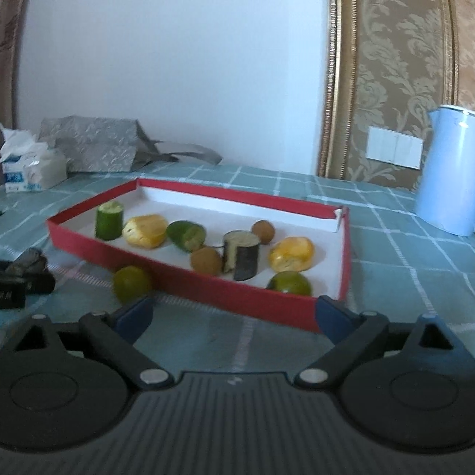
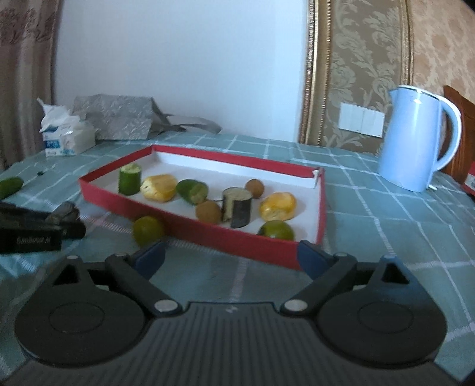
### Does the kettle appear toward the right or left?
right

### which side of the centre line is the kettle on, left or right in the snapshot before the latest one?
right

